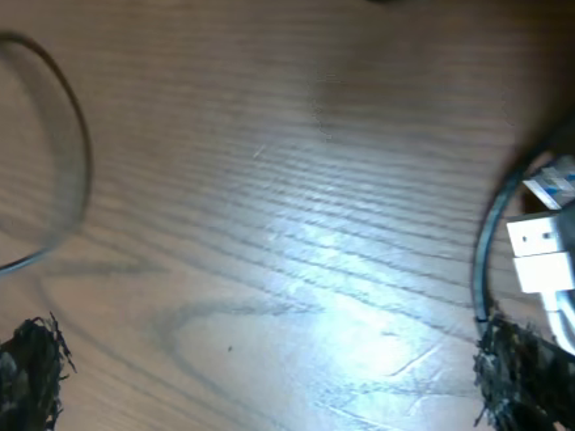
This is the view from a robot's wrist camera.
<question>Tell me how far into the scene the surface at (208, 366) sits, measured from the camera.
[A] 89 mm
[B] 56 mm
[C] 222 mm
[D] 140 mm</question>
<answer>C</answer>
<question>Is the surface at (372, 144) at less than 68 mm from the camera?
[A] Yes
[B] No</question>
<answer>B</answer>
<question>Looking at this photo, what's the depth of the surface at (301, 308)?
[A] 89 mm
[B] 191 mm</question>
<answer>B</answer>
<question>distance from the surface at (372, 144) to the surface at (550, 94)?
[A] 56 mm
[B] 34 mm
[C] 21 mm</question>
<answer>A</answer>
